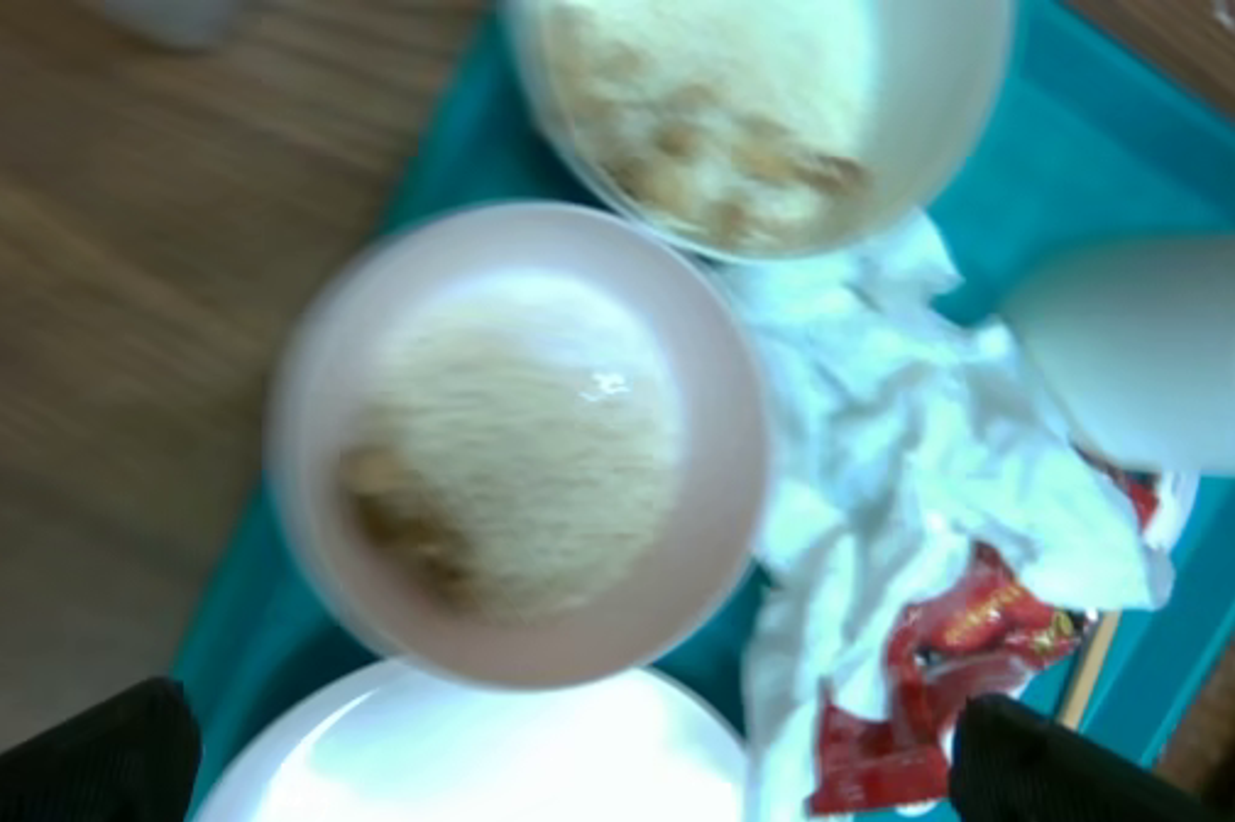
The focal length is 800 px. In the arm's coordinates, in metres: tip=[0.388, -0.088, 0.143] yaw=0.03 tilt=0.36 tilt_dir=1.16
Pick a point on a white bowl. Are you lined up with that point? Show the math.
White bowl: at (539, 243)
Where the gripper would land: (499, 496)
Offset right in the picture ≈ 0.008 m
Offset up in the picture ≈ 0.069 m
Picture right, in the arm's axes = (cos(yaw), sin(yaw)) = (cos(0.03), sin(0.03)) = (1.000, 0.030)
Picture up, in the arm's axes = (-sin(yaw), cos(yaw)) = (-0.030, 1.000)
Move = offset right × picture right + offset up × picture up = 0.008 × (1.000, 0.030) + 0.069 × (-0.030, 1.000) = (0.006, 0.069) m
Goal = tip + move = (0.388, -0.088) + (0.006, 0.069) = (0.394, -0.019) m
Distance to move = √(0.006² + 0.069²) = 0.069 m
Lined up (within 0.02 m)? 0.069 ≥ 0.02, so no
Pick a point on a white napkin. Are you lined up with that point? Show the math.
White napkin: at (930, 463)
Where the gripper would land: (499, 496)
Offset right in the picture ≈ 0.111 m
Offset up in the picture ≈ 0.014 m
Picture right, in the arm's axes = (cos(yaw), sin(yaw)) = (cos(0.03), sin(0.03)) = (1.000, 0.030)
Picture up, in the arm's axes = (-sin(yaw), cos(yaw)) = (-0.030, 1.000)
Move = offset right × picture right + offset up × picture up = 0.111 × (1.000, 0.030) + 0.014 × (-0.030, 1.000) = (0.111, 0.017) m
Goal = tip + move = (0.388, -0.088) + (0.111, 0.017) = (0.499, -0.071) m
Distance to move = √(0.111² + 0.017²) = 0.112 m
Lined up (within 0.02 m)? 0.112 ≥ 0.02, so no
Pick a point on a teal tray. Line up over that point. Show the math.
Teal tray: at (1104, 160)
Where the gripper would land: (499, 496)
Offset right in the picture ≈ 0.192 m
Offset up in the picture ≈ 0.103 m
Picture right, in the arm's axes = (cos(yaw), sin(yaw)) = (cos(0.03), sin(0.03)) = (1.000, 0.030)
Picture up, in the arm's axes = (-sin(yaw), cos(yaw)) = (-0.030, 1.000)
Move = offset right × picture right + offset up × picture up = 0.192 × (1.000, 0.030) + 0.103 × (-0.030, 1.000) = (0.189, 0.109) m
Goal = tip + move = (0.388, -0.088) + (0.189, 0.109) = (0.577, 0.021) m
Distance to move = √(0.189² + 0.109²) = 0.218 m
Lined up before moving (within 0.02 m)? 0.218 ≥ 0.02, so no
